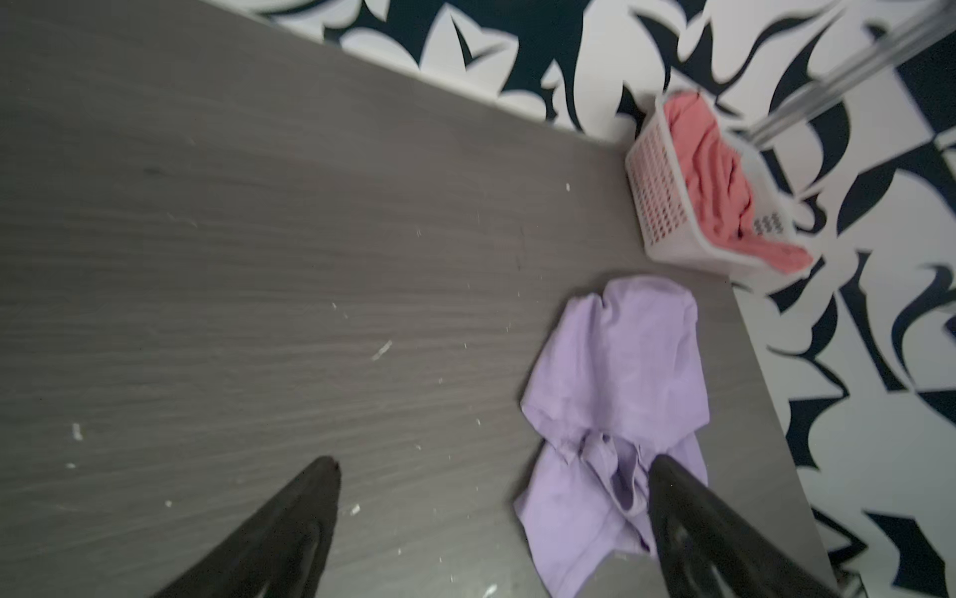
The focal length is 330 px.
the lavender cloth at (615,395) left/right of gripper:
right
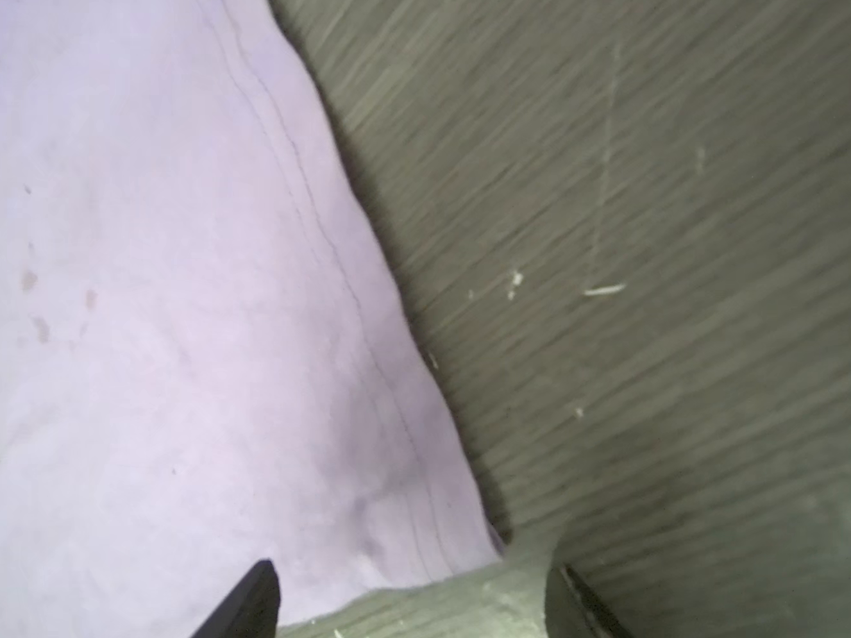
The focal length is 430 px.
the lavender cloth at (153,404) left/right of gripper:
left
